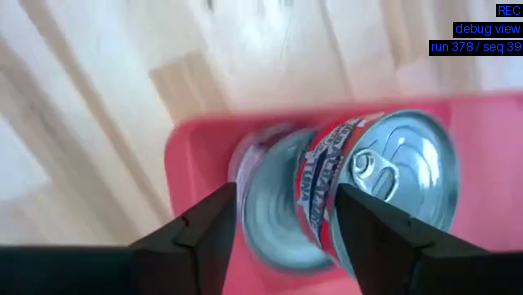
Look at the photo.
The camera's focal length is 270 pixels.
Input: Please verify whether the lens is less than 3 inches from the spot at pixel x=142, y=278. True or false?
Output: True.
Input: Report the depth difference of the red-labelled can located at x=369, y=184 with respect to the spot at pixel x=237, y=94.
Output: Roughly -2.8 inches.
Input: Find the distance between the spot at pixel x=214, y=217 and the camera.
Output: Roughly 2.9 inches.
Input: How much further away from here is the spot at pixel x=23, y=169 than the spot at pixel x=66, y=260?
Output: Roughly 5.3 inches.
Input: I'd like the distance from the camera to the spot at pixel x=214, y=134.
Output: Roughly 7.7 inches.
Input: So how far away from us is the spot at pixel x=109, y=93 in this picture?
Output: Roughly 6.8 inches.
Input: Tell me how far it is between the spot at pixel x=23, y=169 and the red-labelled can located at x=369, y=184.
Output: Roughly 8.2 inches.
